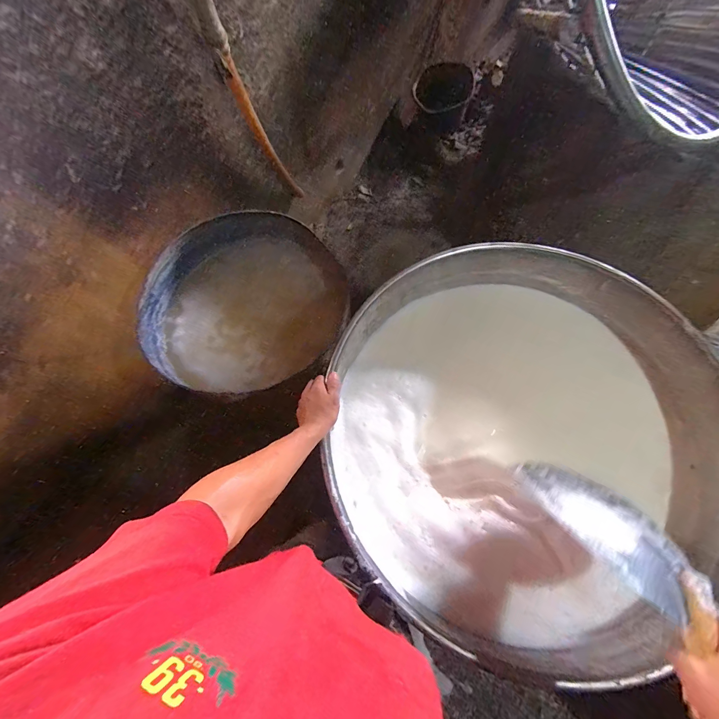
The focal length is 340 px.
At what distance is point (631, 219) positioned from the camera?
1.03m

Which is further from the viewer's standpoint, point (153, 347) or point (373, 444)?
point (153, 347)

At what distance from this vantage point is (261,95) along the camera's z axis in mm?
1226

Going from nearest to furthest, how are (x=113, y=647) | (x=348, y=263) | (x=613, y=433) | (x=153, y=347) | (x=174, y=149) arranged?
(x=113, y=647) → (x=613, y=433) → (x=153, y=347) → (x=174, y=149) → (x=348, y=263)

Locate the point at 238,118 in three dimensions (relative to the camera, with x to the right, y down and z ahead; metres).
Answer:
(-0.396, -0.793, 1.123)

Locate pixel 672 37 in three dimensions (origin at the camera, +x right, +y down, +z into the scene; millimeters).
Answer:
(849, -873, 926)

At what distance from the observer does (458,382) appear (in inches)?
31.17

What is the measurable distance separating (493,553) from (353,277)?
1.38m

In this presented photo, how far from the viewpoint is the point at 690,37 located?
2.997 feet

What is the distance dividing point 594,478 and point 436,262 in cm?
57.7

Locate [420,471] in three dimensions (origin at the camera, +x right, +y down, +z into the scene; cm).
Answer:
(12.8, 23.5, 71.8)

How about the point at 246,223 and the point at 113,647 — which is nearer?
the point at 113,647

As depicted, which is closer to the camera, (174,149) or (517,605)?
(517,605)

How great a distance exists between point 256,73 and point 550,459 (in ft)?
4.83

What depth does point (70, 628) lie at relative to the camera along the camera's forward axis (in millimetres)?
201

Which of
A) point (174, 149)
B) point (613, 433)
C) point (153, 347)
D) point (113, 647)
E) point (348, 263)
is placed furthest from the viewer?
point (348, 263)

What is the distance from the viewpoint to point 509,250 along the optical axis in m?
0.79

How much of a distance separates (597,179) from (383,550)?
1.19 metres

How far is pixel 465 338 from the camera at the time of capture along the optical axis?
821 millimetres

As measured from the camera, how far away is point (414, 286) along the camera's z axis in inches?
31.60

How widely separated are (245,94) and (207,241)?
1.557ft

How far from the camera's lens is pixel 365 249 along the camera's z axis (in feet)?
5.88

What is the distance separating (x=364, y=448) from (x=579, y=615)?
479mm
